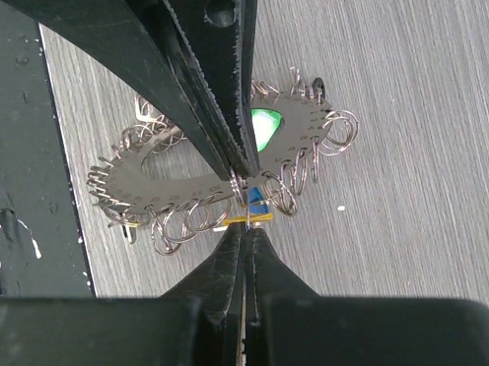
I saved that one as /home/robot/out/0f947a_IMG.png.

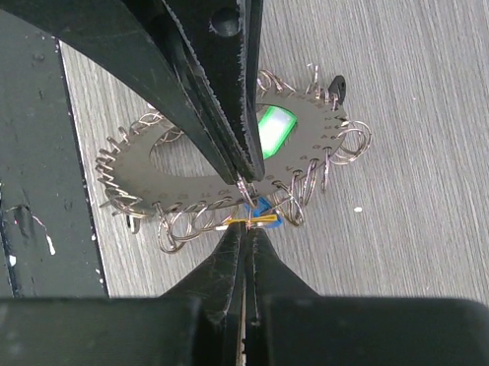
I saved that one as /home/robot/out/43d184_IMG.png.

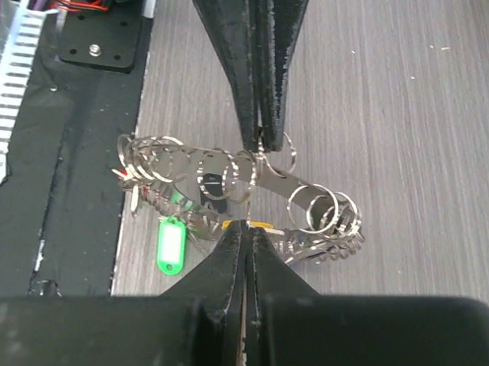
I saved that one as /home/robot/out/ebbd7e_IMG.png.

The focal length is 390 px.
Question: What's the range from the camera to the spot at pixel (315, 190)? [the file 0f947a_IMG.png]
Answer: 29.3 cm

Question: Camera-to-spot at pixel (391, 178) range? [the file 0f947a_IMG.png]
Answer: 30.0 cm

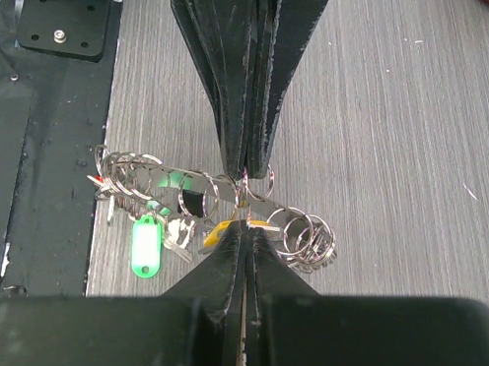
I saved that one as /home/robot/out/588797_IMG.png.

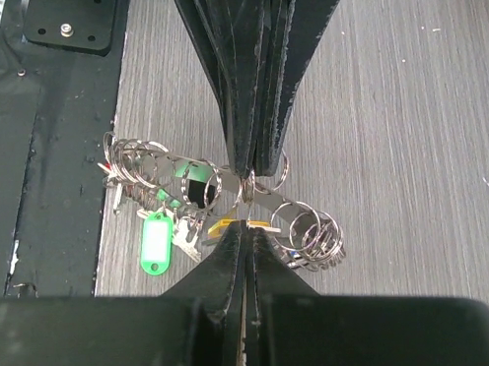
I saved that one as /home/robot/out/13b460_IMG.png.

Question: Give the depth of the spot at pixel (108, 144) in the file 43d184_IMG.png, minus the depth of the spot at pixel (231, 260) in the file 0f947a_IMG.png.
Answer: 17.0 cm

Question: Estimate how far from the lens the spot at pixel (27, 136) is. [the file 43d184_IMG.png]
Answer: 26.9 cm

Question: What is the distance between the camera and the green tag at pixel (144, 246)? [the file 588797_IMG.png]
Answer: 31.3 cm

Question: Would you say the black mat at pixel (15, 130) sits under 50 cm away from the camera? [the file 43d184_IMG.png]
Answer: yes

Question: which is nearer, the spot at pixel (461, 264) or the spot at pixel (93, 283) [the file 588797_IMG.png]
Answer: the spot at pixel (93, 283)

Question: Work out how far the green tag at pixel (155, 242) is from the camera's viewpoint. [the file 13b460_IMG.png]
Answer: 30.7 cm

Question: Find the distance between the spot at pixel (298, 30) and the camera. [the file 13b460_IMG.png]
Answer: 10.6 cm

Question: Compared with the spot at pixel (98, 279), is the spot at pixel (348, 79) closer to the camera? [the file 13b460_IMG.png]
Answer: no

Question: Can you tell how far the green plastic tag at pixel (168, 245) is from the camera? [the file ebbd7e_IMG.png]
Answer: 30.6 cm

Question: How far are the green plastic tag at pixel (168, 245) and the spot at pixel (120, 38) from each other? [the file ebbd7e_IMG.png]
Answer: 21.3 cm

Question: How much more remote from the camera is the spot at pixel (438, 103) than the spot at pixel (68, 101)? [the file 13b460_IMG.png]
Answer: 7.7 cm

